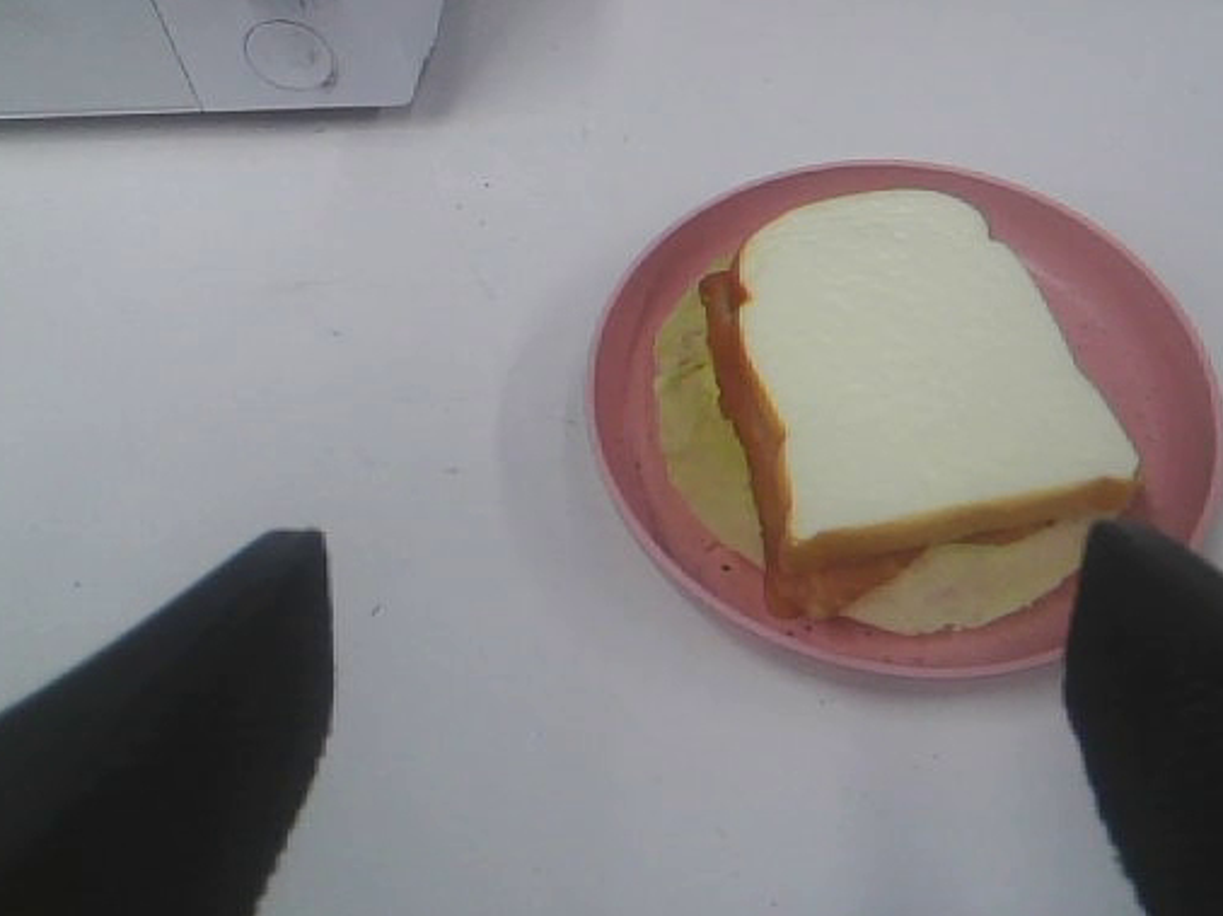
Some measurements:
Toward the round button seen at (x=291, y=56), the pink plate seen at (x=1132, y=339) must move in the image in this vertical direction: up.
Carrying the round button seen at (x=291, y=56) to the pink plate seen at (x=1132, y=339) means a horizontal move to the right in the frame.
